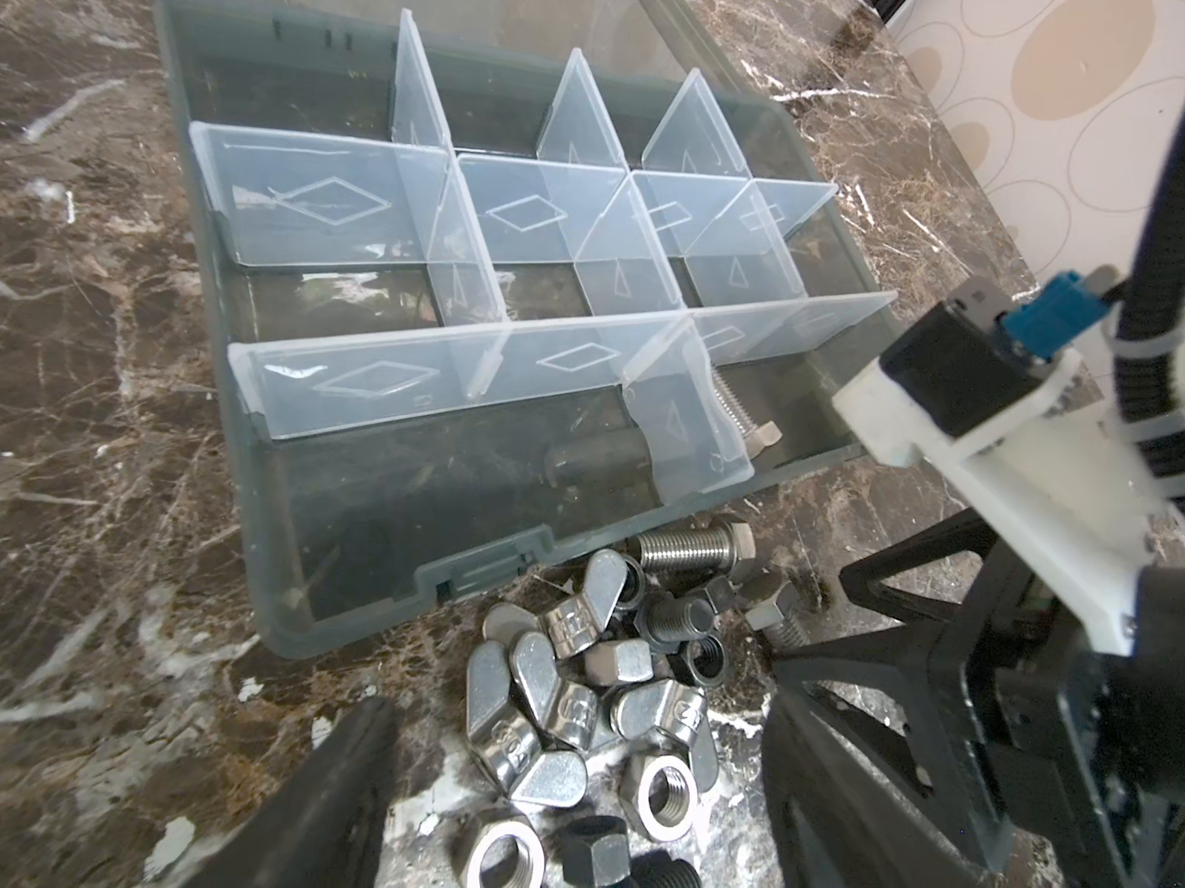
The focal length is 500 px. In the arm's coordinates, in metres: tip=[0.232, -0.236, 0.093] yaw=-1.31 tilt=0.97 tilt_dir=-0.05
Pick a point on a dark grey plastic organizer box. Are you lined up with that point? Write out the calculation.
Dark grey plastic organizer box: pixel (495, 459)
Spot straight below the gripper: (471, 715)
Error right in the picture ≈ 0.004 m
Error up in the picture ≈ 0.085 m
Picture right, in the arm's axes = (cos(yaw), sin(yaw)) = (cos(-1.31), sin(-1.31)) = (0.258, -0.966)
Picture up, in the arm's axes = (-sin(yaw), cos(yaw)) = (0.966, 0.258)
Move = error right · picture right + error up · picture up = 0.004 · (0.258, -0.966) + 0.085 · (0.966, 0.258) = (0.083, 0.018) m
Goal = tip + move = (0.232, -0.236) + (0.083, 0.018) = (0.315, -0.218) m
Distance to move = √(0.083² + 0.018²) = 0.085 m
Lined up (within 0.02 m)? 0.085 ≥ 0.02, so no
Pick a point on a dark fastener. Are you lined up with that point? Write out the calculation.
Dark fastener: pixel (593, 837)
Spot straight below the gripper: (471, 715)
Error right in the picture ≈ 0.038 m
Error up in the picture ≈ -0.031 m
Picture right, in the arm's axes = (cos(yaw), sin(yaw)) = (cos(-1.31), sin(-1.31)) = (0.258, -0.966)
Picture up, in the arm's axes = (-sin(yaw), cos(yaw)) = (0.966, 0.258)
Move = error right · picture right + error up · picture up = 0.038 · (0.258, -0.966) + (-0.031) · (0.966, 0.258) = (-0.020, -0.045) m
Goal = tip + move = (0.232, -0.236) + (-0.020, -0.045) = (0.212, -0.281) m
Distance to move = √((-0.020)² + (-0.045)²) = 0.049 m
Lined up (within 0.02 m)? 0.049 ≥ 0.02, so no
